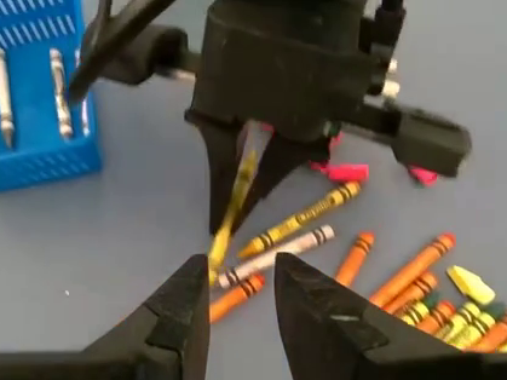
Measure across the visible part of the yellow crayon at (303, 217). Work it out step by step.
Real size ~ 9.1 cm
Edges: (239, 256), (358, 184)
Apparent size = sqrt((358 - 239)**2 + (256 - 184)**2) = 139 px
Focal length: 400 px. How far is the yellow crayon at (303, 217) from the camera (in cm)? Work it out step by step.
Depth = focal length * real size / apparent size = 400 * 9.1 / 139 = 26.2 cm
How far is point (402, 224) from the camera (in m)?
0.251
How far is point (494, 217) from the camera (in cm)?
25.0
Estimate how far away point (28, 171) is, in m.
0.248
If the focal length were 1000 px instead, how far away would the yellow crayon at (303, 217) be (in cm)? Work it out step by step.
Depth = focal length * real size / apparent size = 1000 * 9.1 / 139 = 65.5 cm
